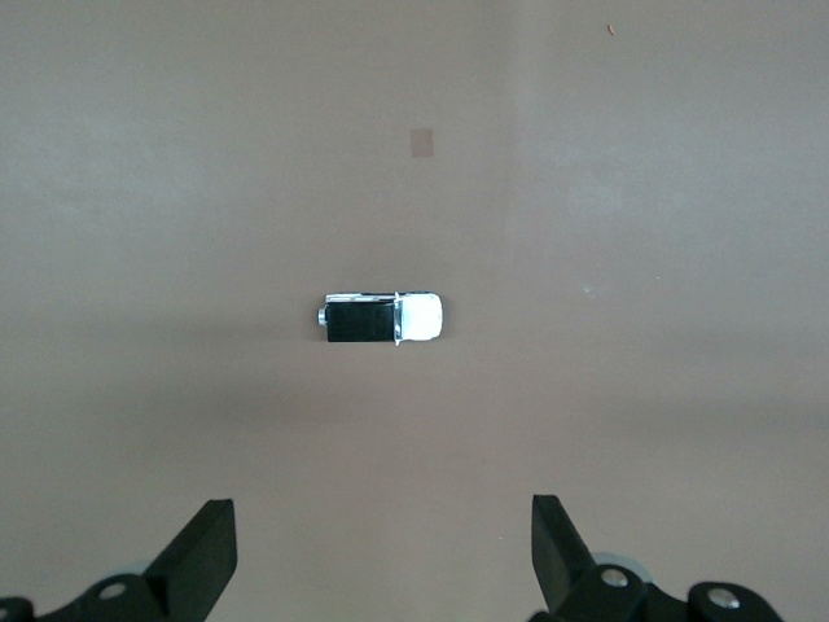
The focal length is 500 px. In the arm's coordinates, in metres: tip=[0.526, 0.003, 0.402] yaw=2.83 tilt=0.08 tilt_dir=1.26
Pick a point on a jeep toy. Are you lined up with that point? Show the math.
Jeep toy: pixel (382, 319)
Spot straight below the gripper: (408, 316)
Error right in the image ~ -0.028 m
Error up in the image ~ 0.001 m
Image right, in the arm's axes = (cos(yaw), sin(yaw)) = (cos(2.83), sin(2.83)) = (-0.952, 0.307)
Image up, in the arm's axes = (-sin(yaw), cos(yaw)) = (-0.307, -0.952)
Move = error right * image right + error up * image up = -0.028 * (-0.952, 0.307) + 0.001 * (-0.307, -0.952) = (0.026, -0.010) m
Goal = tip + move = (0.526, 0.003) + (0.026, -0.010) = (0.552, -0.007) m
Length of the move = sqrt(0.026**2 + (-0.010)**2) = 0.028 m
Lined up (within 0.02 m)? 0.028 >= 0.02, so no
